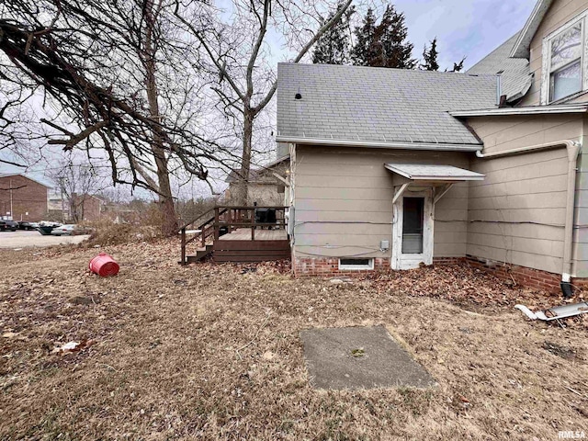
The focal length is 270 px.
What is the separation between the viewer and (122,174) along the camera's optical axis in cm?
341

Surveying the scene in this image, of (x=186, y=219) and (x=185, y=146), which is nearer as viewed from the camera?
(x=185, y=146)

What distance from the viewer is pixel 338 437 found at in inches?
78.0

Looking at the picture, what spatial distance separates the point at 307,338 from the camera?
11.5ft

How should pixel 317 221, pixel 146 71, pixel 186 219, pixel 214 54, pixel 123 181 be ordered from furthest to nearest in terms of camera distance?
pixel 186 219 → pixel 317 221 → pixel 214 54 → pixel 146 71 → pixel 123 181

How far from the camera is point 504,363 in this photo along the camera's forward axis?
290cm

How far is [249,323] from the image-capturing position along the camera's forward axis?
388 cm

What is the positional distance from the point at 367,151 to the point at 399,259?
2661 mm

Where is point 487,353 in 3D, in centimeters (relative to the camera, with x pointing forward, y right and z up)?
(310, 223, -153)

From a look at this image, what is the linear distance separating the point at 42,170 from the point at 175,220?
998cm

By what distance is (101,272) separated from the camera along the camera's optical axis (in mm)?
6258

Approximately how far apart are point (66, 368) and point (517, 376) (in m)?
4.58

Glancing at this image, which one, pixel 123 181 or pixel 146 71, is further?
pixel 146 71

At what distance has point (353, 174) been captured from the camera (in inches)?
242

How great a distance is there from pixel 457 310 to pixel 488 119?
449 cm

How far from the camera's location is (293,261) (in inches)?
254

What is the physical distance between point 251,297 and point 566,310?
16.2 ft

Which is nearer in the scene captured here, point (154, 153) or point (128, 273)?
point (154, 153)

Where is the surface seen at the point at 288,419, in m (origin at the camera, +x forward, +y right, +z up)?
(2.15, -0.05, -1.59)

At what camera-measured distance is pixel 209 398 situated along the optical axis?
2.36 m

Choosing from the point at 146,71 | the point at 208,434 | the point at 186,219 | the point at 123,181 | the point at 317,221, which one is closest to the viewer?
the point at 208,434

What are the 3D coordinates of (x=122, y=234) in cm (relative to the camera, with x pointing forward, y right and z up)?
(1191, -757, -63)

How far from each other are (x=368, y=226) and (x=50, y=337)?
579 centimetres
